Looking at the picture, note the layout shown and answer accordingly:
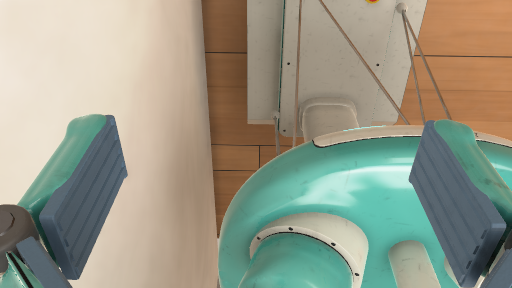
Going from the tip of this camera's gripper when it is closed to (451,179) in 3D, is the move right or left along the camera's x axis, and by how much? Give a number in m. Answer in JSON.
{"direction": "right", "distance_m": 0.048}

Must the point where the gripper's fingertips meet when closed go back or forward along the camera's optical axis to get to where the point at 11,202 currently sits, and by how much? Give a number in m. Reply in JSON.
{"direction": "forward", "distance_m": 0.180}

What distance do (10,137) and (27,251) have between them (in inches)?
10.56

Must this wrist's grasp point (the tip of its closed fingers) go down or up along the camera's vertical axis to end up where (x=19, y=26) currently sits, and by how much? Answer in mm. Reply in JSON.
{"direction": "up", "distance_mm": 93}

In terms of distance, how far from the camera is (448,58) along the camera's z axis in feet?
4.63

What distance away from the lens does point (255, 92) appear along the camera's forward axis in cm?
132.4

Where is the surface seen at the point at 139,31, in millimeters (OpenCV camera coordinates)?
(-182, -175, 645)

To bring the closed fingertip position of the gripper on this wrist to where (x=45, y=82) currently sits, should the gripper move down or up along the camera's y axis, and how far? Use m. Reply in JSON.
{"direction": "up", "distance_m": 0.055}

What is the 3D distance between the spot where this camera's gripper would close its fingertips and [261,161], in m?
1.55

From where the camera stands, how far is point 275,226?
0.53 meters

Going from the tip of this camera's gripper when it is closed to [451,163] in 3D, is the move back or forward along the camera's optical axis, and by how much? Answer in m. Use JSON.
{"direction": "back", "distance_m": 0.024}

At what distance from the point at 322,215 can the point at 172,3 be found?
58.8 cm

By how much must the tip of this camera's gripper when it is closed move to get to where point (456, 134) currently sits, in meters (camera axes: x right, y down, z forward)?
(0.054, -0.004, -0.017)

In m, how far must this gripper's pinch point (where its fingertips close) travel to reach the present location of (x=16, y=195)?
0.27

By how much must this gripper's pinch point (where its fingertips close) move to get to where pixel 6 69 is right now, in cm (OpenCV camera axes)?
(-19.0, -5.6, 17.1)

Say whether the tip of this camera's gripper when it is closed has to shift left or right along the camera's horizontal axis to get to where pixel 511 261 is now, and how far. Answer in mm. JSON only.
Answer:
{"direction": "right", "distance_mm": 49}

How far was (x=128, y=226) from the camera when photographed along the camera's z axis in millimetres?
605

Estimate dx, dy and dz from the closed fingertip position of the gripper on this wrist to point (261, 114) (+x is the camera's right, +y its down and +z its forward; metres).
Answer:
(0.014, -0.099, 1.235)

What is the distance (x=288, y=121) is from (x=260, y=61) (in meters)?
0.21

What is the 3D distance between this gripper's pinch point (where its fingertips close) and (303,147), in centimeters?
42.2
